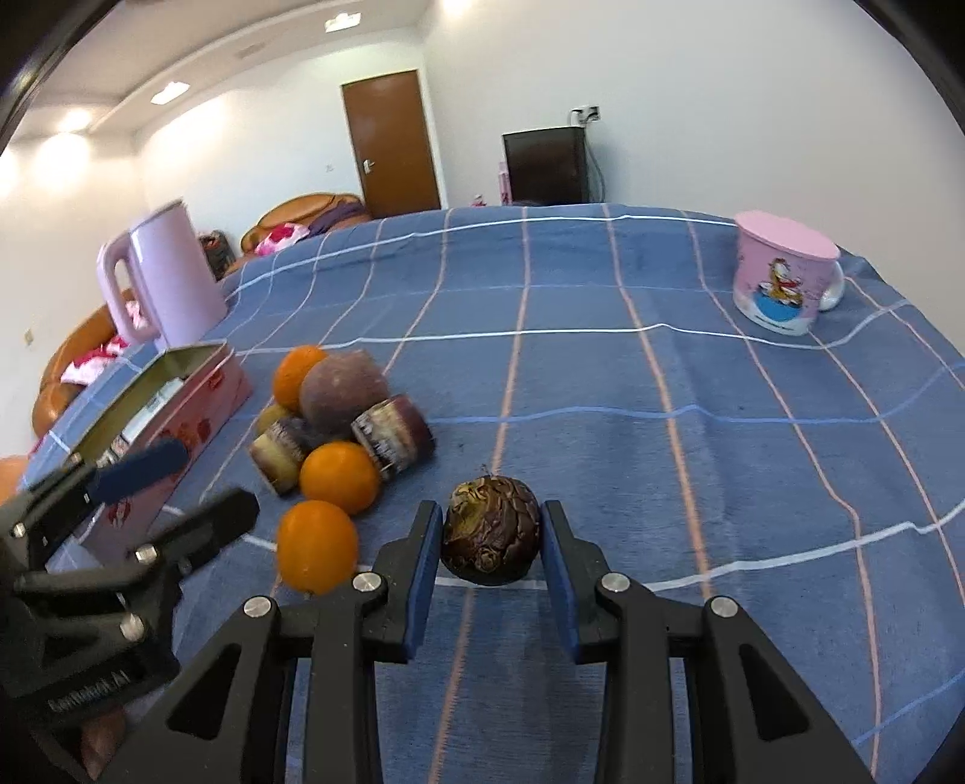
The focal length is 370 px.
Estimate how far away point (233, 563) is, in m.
0.14
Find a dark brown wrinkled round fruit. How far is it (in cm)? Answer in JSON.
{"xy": [490, 534], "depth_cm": 10.3}
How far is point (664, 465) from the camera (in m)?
0.15
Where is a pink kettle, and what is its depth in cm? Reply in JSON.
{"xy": [175, 309], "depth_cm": 36.8}
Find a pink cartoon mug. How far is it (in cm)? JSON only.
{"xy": [789, 276], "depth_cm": 19.9}
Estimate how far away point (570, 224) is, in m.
0.34
